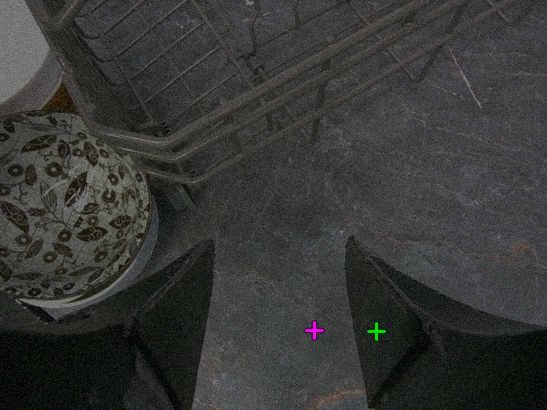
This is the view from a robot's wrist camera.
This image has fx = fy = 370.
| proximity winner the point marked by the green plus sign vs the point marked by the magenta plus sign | The point marked by the green plus sign |
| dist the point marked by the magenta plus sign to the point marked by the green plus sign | 20.4cm |
